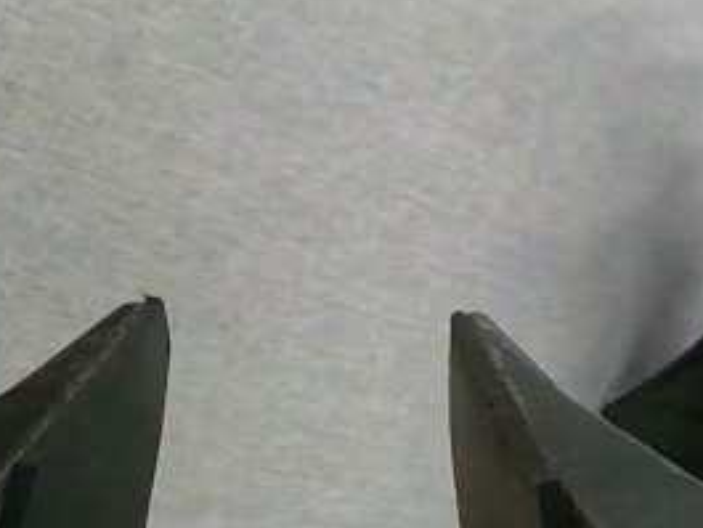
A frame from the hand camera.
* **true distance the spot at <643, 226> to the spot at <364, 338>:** 6.5 in
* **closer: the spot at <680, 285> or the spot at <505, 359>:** The spot at <505, 359>
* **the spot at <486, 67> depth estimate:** 16.2 in
